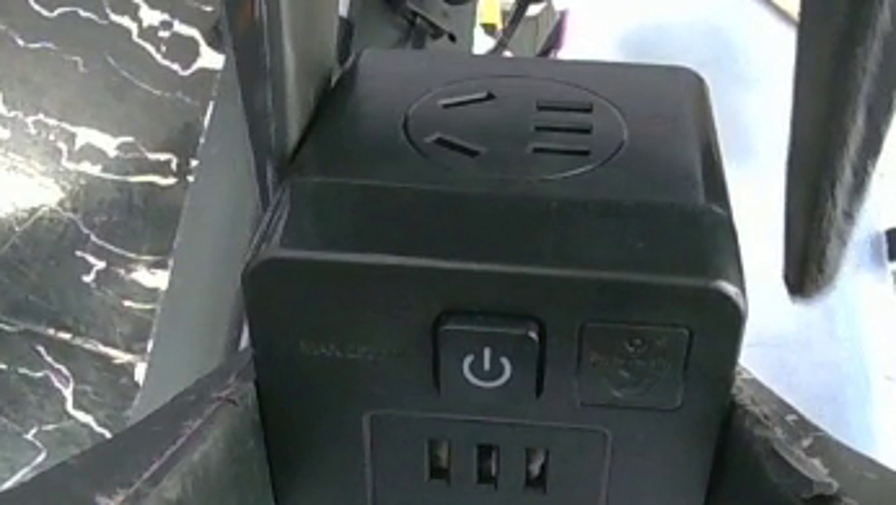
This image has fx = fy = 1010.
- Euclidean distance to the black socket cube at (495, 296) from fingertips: 0.037m
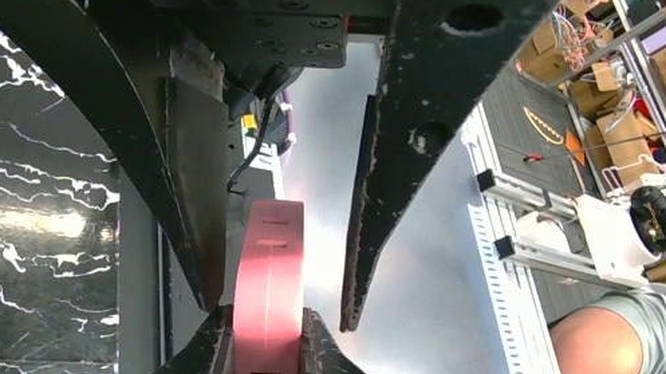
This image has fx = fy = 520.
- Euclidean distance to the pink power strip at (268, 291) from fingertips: 0.026m
